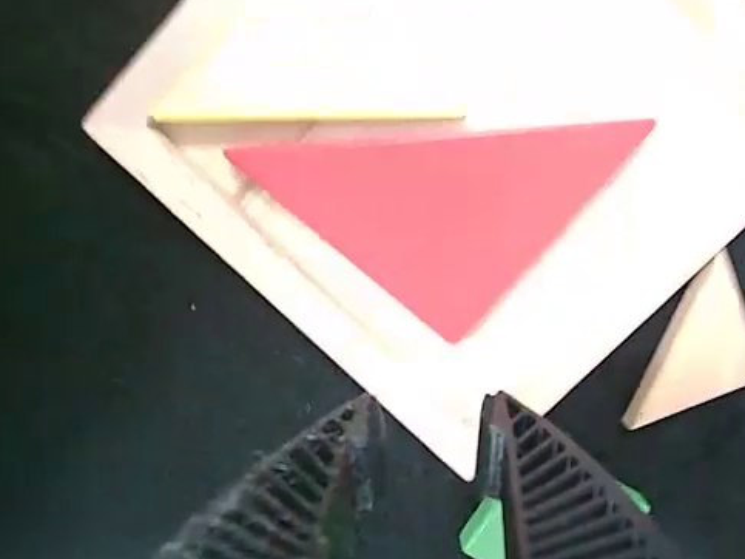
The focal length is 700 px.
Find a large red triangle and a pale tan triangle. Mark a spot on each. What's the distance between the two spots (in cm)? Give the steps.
Large red triangle: at (443, 215), depth ≈ 16.4 cm
Pale tan triangle: at (705, 354), depth ≈ 17.7 cm
Difference across the image ≈ 7.4 cm
Depth difference = 17.7 - 16.4 = 1.3 cm
Distance = √(difference across the image² + depth difference²) = √(7.4² + 1.3²) = 7.5 cm
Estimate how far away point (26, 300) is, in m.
0.167
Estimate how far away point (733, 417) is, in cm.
18.2
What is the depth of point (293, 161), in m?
0.159
